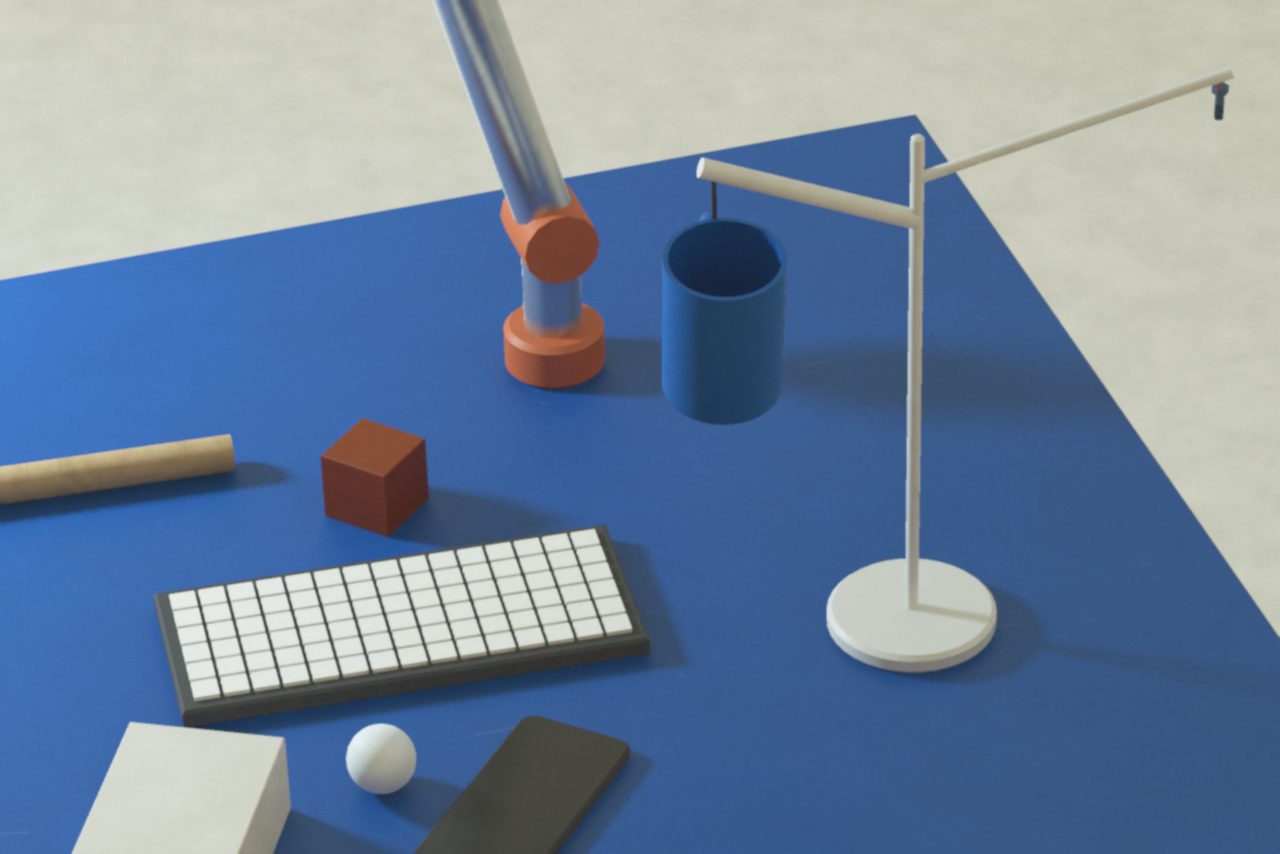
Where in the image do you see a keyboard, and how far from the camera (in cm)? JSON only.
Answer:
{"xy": [398, 625], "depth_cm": 297.7}

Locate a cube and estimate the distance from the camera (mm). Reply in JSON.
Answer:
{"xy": [375, 477], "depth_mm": 3059}

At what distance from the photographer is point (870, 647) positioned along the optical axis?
295.1cm

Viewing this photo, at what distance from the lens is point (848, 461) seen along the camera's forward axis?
314.3cm

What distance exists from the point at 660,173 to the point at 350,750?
741 mm

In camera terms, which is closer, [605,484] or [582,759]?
[582,759]

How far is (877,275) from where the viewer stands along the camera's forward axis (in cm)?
333.1

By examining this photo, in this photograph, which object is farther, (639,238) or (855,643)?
(639,238)

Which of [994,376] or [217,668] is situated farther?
[994,376]

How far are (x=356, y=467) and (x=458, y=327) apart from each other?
0.251 metres

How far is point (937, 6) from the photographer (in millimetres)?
5229

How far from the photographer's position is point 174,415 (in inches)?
126.25

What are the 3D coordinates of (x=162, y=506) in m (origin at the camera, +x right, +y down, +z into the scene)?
(-0.320, 0.053, 3.119)

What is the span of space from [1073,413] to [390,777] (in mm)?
608

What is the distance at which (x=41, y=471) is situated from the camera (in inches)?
122.60

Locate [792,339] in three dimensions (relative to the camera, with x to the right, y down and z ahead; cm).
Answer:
(10.7, -6.2, 326.6)

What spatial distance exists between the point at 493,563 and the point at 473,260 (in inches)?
15.44

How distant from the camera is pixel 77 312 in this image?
10.879 ft

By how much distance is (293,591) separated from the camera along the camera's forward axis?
301.1cm
